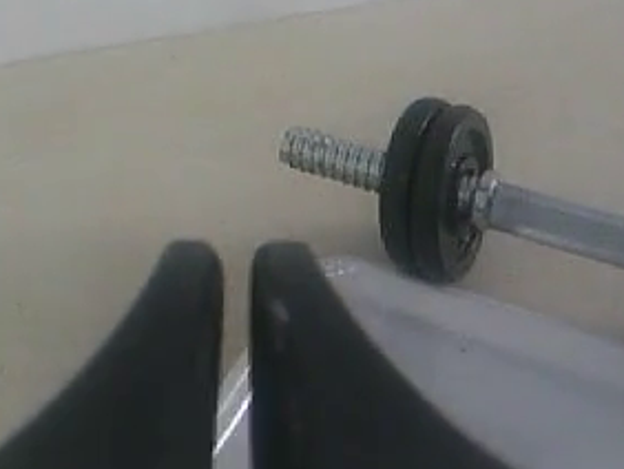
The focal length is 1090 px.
Operator: How much farther off is the bar at [609, 237] than pixel [304, 374]? Roughly is fine. Write numbers in words.
Robot: forty-seven centimetres
Operator: How far does the camera sit from pixel [65, 295]? Roughly is fine. Write numbers in words.
Robot: fifty-eight centimetres
Operator: Find the depth of pixel [189, 434]. Roughly is fine. Write numbers in words.
Robot: eight centimetres
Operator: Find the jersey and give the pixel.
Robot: not in this picture
